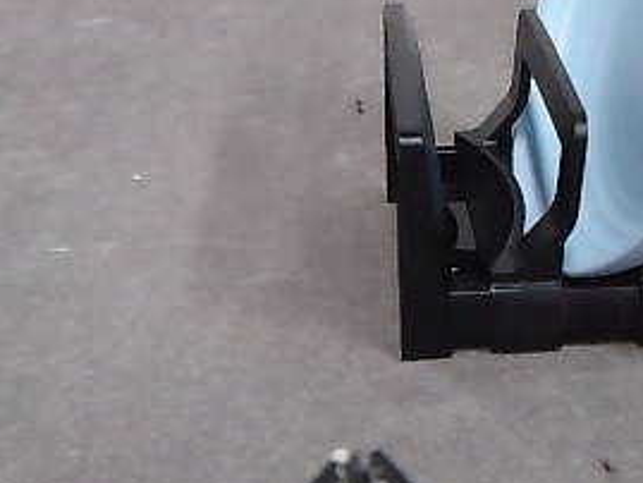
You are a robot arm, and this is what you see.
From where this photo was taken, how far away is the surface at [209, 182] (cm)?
about 46.1 cm
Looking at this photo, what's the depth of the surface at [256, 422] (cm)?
about 32.9 cm
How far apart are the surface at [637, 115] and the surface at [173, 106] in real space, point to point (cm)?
about 23.6 cm
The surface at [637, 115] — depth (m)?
about 0.379 m
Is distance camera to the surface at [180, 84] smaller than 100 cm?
yes
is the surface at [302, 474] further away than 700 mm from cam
no
